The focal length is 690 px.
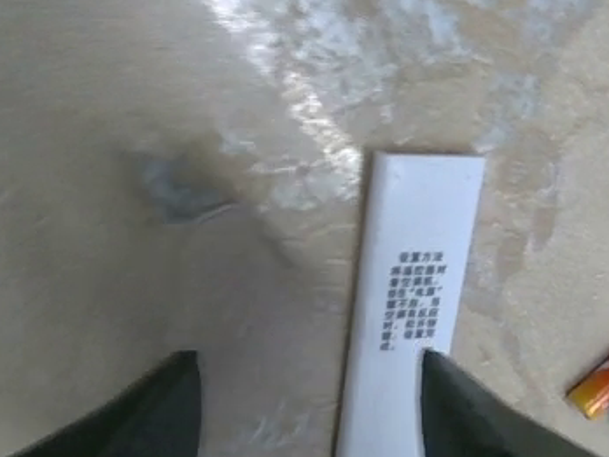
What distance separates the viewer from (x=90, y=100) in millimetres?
139

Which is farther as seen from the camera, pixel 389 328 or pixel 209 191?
pixel 389 328

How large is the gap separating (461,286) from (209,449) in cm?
7.7

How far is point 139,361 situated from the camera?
16.0 cm

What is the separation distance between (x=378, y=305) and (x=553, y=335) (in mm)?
62

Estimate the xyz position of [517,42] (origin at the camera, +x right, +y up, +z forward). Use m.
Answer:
(0.050, 0.043, 0.164)

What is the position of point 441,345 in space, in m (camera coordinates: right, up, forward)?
(0.036, -0.031, 0.181)

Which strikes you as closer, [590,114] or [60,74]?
[60,74]

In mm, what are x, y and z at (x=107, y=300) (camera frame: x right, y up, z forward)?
(-44, -16, 153)

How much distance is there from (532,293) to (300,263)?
0.070m

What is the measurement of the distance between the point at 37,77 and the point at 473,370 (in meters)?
0.134

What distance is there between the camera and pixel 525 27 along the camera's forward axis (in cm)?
16.4

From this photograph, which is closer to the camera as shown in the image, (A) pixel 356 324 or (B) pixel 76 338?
(B) pixel 76 338

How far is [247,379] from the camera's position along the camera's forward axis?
17.0 cm

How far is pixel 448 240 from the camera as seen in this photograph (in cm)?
17.0

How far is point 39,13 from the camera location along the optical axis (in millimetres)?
132

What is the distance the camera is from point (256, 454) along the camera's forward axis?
0.179 meters

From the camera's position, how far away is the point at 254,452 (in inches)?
7.03

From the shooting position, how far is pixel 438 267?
0.171m

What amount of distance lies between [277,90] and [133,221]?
0.137 ft

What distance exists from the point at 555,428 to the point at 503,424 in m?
0.128
